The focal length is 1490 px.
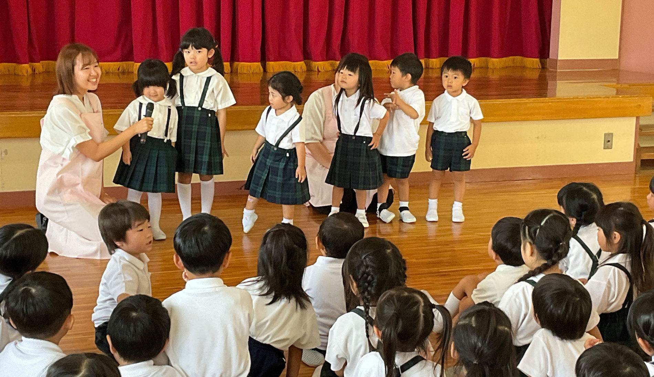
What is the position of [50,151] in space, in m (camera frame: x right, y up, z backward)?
(-1.13, 0.15, -6.10)

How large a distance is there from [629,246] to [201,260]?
1321 millimetres

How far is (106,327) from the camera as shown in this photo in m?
4.05

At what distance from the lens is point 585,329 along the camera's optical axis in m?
3.43

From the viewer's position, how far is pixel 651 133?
9.41 meters

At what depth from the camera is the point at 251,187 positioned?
22.0 feet

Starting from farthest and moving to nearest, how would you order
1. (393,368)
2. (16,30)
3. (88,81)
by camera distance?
(16,30)
(88,81)
(393,368)

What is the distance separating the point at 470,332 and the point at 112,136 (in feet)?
15.5

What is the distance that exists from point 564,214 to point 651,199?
1.02 feet

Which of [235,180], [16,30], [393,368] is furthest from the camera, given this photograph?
[16,30]

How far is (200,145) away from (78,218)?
0.77m

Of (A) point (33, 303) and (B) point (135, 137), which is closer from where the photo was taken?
(A) point (33, 303)

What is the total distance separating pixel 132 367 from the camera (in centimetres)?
314

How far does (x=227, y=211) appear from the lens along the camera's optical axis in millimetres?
7453

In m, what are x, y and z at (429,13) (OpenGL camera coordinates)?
(0.84, 1.44, -12.21)

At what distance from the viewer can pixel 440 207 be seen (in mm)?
7746

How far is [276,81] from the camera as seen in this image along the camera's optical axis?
20.6ft

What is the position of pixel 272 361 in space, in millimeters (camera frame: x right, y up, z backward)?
(-147, -467, -4027)

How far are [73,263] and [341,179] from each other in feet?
4.88

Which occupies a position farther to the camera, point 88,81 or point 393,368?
point 88,81

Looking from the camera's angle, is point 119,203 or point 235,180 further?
point 235,180

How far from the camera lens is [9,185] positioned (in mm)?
7297

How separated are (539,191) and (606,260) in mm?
4046
